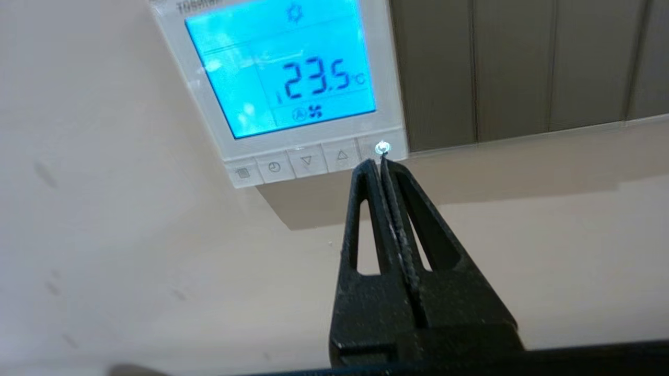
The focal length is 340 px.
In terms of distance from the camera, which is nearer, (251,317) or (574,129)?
(574,129)

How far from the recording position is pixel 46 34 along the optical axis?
0.509ft

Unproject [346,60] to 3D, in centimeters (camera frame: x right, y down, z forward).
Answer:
(0.4, -5.2, 13.4)

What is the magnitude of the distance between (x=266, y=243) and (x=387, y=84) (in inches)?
5.09

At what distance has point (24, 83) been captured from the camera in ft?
0.557

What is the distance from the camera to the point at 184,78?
0.141 meters

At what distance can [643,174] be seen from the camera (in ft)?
0.562

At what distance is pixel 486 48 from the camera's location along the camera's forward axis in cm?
13.1

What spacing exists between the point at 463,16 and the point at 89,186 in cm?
22.4

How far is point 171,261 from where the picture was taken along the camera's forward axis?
0.772 feet

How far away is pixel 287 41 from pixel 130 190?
141 millimetres

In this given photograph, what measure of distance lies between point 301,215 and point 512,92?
12.6 centimetres

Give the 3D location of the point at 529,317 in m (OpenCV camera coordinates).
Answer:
(0.137, 0.091, 0.236)

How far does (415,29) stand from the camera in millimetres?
129

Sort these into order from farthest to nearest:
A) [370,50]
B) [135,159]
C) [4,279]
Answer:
[4,279]
[135,159]
[370,50]

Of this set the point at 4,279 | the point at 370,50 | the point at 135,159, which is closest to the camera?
the point at 370,50

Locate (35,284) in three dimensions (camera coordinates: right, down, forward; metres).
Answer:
(-0.239, 0.075, 0.263)

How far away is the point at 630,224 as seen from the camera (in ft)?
0.618

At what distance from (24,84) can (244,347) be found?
237mm

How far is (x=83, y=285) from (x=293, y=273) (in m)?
0.171

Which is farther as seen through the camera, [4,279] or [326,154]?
[4,279]

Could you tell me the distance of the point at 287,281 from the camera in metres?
0.236
